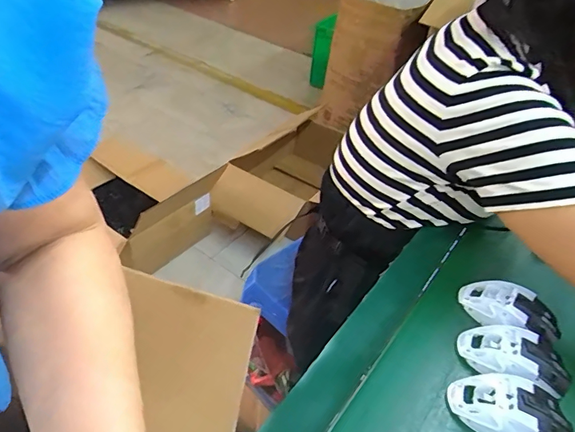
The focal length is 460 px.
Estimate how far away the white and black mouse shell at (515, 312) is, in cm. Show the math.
Opposite edges: (457, 296), (556, 320)
Physical size ~ 12.4 cm
Size in pixels = sqrt((556 - 457)**2 + (320 - 296)**2) = 102 px
Distance = focal length * physical size / size in pixels = 460 * 12.4 / 102 = 55.9 cm
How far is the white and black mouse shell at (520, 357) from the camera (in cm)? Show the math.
Opposite edges: (455, 342), (570, 379)
Physical size ~ 13.3 cm
Size in pixels = sqrt((570 - 455)**2 + (379 - 342)**2) = 121 px
Distance = focal length * physical size / size in pixels = 460 * 13.3 / 121 = 50.6 cm
